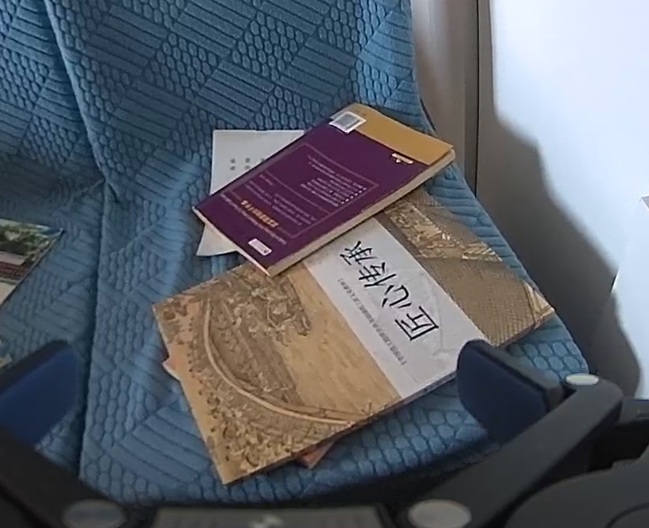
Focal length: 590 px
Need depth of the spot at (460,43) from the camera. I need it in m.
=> 0.648 meters from the camera.
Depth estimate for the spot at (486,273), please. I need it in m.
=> Roughly 0.457 meters from the viewpoint.
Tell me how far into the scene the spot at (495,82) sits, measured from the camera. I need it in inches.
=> It's about 24.8 inches away.
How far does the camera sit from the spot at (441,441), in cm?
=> Roughly 37.0 centimeters from the viewpoint.
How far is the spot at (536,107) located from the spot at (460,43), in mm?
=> Straight line: 156 millimeters.
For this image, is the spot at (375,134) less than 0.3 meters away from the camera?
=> No
